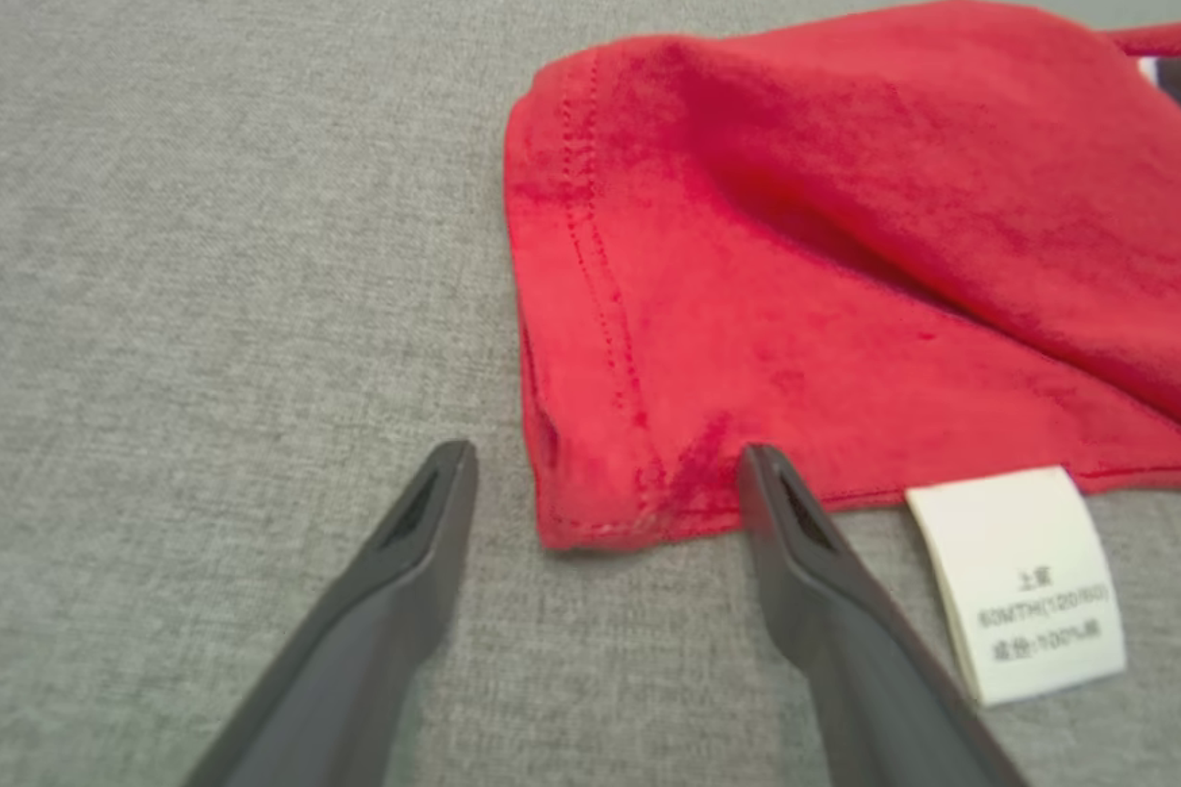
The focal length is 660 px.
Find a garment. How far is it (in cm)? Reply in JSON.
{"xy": [908, 249], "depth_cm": 12.1}
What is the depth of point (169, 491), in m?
0.093
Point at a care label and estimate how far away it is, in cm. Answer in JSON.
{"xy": [1011, 536], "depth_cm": 9.8}
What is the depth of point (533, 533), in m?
0.096
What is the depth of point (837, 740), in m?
0.071
